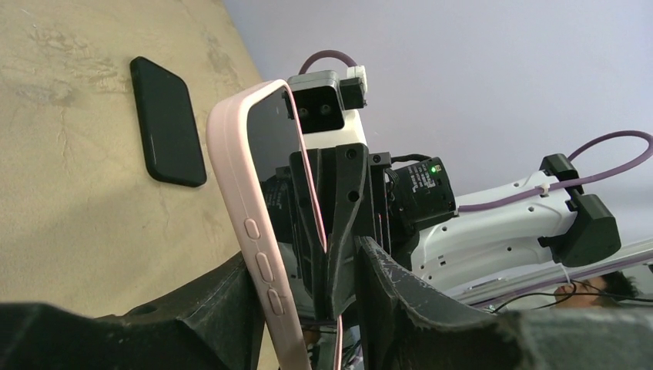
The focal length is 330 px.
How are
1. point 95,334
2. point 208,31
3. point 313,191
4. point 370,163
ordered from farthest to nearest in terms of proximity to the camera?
point 208,31 → point 370,163 → point 313,191 → point 95,334

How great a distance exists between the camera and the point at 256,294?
4.20 inches

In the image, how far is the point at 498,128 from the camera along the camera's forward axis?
67.8 cm

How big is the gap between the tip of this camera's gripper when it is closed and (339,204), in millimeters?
61

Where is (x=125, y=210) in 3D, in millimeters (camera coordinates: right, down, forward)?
(-182, 19, 289)

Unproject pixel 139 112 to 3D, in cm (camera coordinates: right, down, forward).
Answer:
(-20.1, -8.0, 34.4)

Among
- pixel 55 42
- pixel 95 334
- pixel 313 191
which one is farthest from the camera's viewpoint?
pixel 55 42

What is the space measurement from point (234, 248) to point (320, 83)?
252 mm

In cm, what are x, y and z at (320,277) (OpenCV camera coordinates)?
(-0.6, 4.7, 17.5)

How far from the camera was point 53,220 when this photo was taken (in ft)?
0.768

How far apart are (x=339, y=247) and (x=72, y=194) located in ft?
0.710

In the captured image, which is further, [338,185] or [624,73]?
[624,73]

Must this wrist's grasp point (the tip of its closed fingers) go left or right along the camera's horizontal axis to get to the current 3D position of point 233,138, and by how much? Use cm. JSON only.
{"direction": "left", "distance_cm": 1.8}

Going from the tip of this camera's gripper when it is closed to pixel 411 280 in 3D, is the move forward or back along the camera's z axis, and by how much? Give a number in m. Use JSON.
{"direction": "back", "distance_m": 0.055}

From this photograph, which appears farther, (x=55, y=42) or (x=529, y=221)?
(x=529, y=221)

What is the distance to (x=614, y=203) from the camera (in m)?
0.684

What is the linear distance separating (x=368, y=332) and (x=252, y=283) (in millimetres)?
40

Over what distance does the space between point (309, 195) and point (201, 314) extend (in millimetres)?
140

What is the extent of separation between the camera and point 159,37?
0.433m

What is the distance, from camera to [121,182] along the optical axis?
0.297 meters

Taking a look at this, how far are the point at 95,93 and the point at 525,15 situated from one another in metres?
0.699

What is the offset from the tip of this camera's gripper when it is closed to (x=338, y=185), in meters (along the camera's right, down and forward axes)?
(0.012, -0.027, 0.067)

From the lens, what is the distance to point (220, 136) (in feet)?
0.283

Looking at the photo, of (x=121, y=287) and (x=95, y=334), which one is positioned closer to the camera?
(x=95, y=334)

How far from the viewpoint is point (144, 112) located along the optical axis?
343mm

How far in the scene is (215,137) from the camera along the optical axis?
87 mm

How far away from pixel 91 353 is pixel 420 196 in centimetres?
28.5
